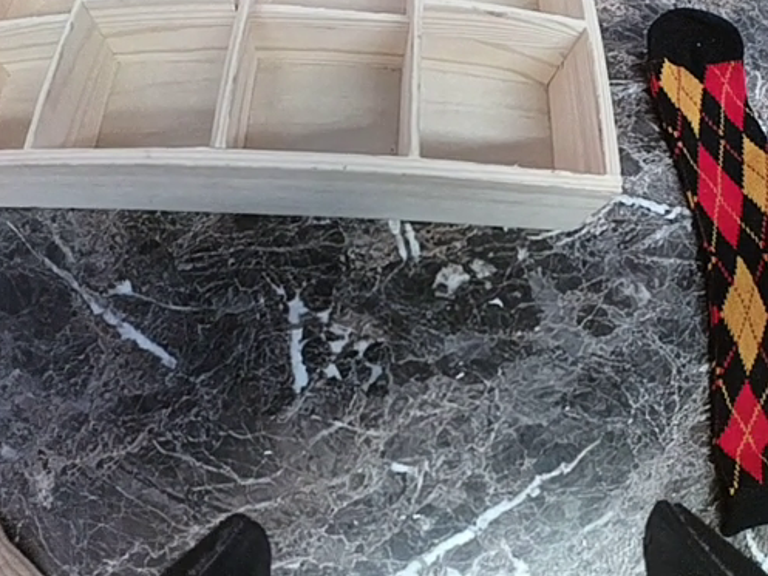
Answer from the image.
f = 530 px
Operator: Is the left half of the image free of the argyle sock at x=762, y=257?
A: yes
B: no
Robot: A
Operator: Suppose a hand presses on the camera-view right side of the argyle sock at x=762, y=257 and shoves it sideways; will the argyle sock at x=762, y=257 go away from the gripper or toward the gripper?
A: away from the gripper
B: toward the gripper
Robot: B
